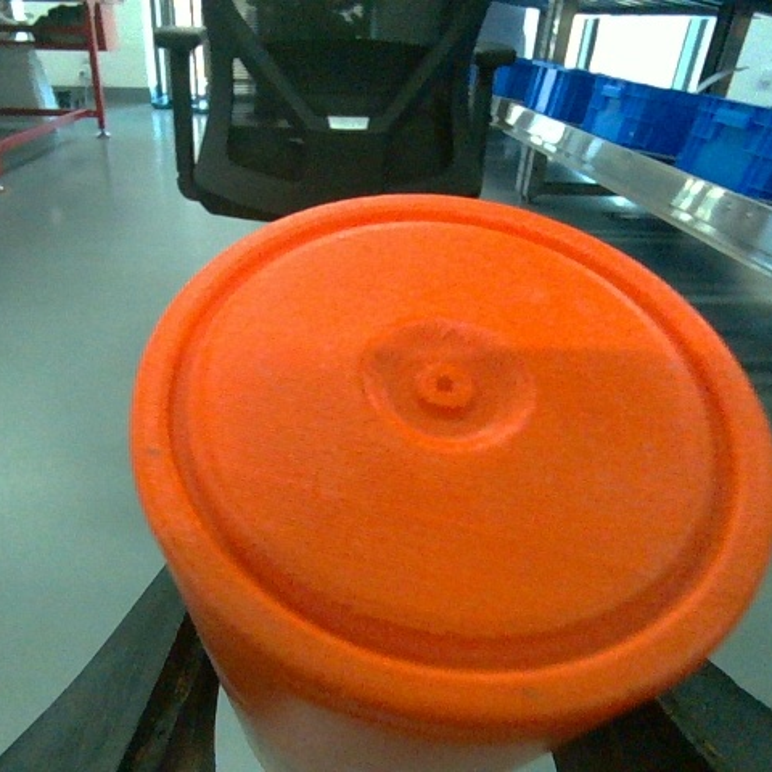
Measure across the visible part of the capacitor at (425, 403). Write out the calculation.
Real size ≈ 5.7 cm
Edges: (332, 204), (580, 734)
Size in the image = √((580 - 332)² + (734 - 204)²) = 585 px
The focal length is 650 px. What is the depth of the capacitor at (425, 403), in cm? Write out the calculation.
Depth = focal length · real size / size in the image = 650 · 5.7 / 585 = 6.3 cm
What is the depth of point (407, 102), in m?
0.922
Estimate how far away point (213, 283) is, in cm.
6.3
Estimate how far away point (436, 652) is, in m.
0.060
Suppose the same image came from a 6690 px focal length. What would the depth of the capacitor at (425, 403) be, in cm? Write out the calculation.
Depth = focal length · real size / size in the image = 6690 · 5.7 / 585 = 65.2 cm
